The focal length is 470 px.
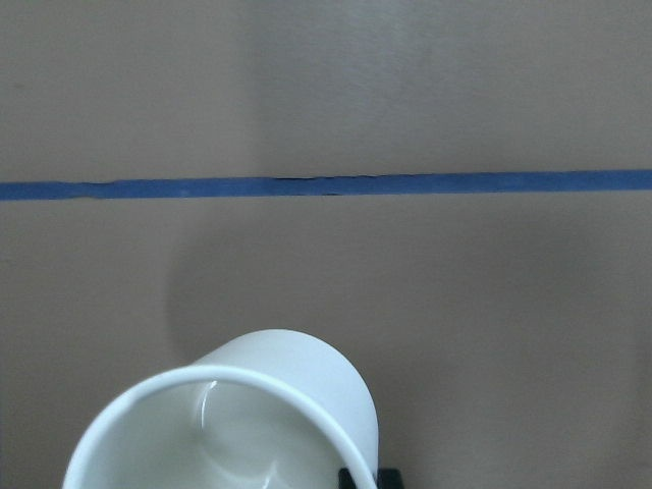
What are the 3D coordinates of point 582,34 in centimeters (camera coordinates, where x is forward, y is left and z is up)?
(23.2, -12.6, 10.3)

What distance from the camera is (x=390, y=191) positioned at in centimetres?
23.9

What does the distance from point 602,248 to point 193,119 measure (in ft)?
0.711

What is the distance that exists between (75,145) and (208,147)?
0.073 m

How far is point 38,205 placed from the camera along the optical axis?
0.253m

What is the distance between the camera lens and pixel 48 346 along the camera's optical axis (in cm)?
25.2

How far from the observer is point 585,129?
232 millimetres

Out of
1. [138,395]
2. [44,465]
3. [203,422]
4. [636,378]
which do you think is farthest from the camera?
[44,465]

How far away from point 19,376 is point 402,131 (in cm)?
24.2

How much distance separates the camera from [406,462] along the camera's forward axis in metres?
0.237

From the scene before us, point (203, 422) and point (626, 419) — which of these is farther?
point (626, 419)

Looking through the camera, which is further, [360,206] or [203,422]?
[360,206]

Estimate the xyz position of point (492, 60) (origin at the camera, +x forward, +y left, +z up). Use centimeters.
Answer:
(23.6, -8.3, 9.1)

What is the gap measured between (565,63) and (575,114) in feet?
0.085

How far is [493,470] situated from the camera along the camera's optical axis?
0.766 feet

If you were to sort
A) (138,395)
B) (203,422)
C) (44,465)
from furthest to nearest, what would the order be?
(44,465)
(203,422)
(138,395)

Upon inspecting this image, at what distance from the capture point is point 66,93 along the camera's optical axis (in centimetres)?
25.3

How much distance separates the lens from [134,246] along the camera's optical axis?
249 mm

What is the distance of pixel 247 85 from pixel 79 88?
9.1 centimetres

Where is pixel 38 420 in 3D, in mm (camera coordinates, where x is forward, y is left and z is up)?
(253, 156, -95)

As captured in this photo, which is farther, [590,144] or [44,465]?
[44,465]

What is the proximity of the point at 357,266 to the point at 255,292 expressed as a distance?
0.179ft

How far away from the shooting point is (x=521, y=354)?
0.765ft
